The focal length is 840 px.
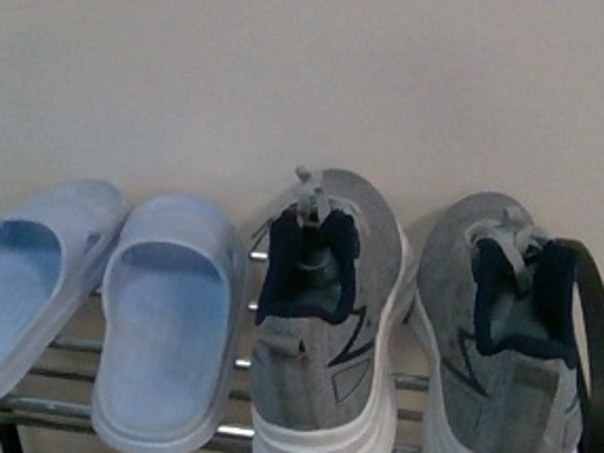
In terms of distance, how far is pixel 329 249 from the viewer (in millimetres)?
496

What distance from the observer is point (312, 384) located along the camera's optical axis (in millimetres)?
466

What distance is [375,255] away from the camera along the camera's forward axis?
52.8 cm

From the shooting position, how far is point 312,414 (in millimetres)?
473

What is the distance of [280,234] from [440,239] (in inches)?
5.05

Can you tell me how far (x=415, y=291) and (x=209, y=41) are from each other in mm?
228

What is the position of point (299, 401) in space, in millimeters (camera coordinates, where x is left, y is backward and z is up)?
(2, -470, -96)

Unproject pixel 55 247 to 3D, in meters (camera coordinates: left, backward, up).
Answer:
(0.172, -0.573, -0.015)

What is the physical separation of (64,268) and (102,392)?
0.09 metres

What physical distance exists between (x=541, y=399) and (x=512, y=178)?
22.4 centimetres

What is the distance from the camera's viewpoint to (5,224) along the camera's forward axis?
0.56 meters

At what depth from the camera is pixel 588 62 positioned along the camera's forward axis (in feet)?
1.91

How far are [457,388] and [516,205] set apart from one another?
7.12 inches

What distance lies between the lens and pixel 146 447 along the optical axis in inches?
19.43

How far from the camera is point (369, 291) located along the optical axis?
1.643 feet

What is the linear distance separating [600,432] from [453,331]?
9.2 cm

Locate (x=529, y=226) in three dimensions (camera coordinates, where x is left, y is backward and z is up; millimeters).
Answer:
(-151, -581, 0)

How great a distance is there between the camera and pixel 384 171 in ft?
2.07
